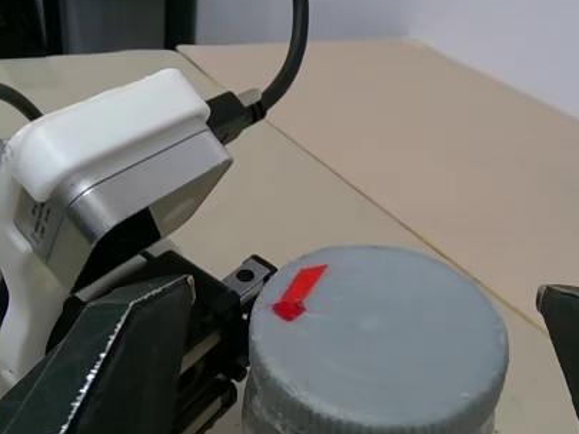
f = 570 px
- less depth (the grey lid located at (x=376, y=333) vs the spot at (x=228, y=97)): grey lid located at (x=376, y=333)
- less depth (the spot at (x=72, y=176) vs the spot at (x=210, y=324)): spot at (x=72, y=176)
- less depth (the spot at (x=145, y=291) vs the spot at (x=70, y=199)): spot at (x=145, y=291)
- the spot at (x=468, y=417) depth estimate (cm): 9
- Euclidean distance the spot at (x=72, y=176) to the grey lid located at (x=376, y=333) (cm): 6
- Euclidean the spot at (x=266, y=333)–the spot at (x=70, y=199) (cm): 4
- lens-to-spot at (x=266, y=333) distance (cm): 10
